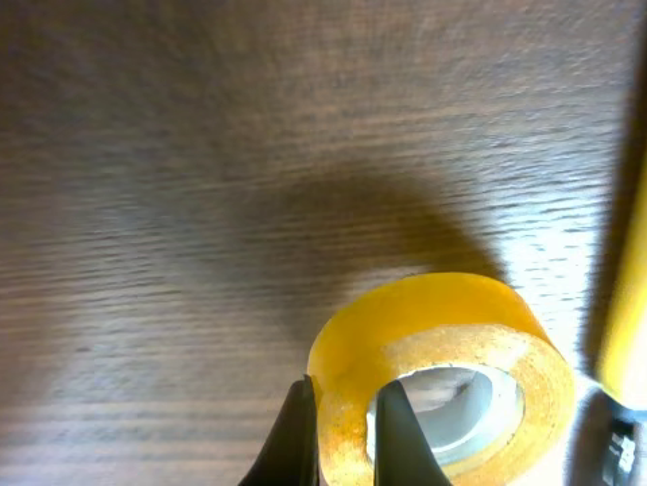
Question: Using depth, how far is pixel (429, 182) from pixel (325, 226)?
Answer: about 1.0 inches

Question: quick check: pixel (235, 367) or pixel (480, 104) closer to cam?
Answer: pixel (480, 104)

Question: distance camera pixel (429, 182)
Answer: about 3.7 inches

